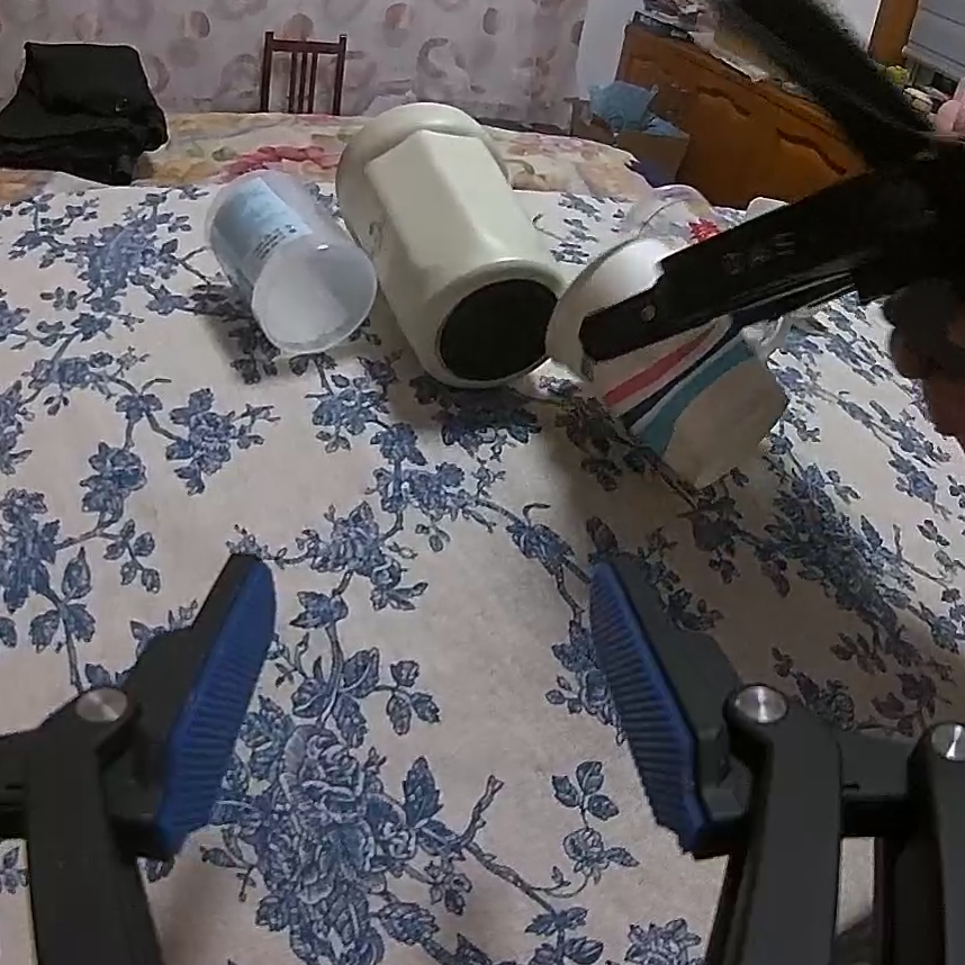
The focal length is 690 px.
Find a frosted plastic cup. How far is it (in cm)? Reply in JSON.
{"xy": [303, 276], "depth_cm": 27.7}
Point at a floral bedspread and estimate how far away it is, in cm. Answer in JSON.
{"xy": [433, 891], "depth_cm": 13.8}
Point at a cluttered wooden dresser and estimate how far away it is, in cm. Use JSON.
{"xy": [758, 140], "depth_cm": 164.1}
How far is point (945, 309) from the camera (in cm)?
16.7
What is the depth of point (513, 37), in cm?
201.9
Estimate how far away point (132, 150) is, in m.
1.027
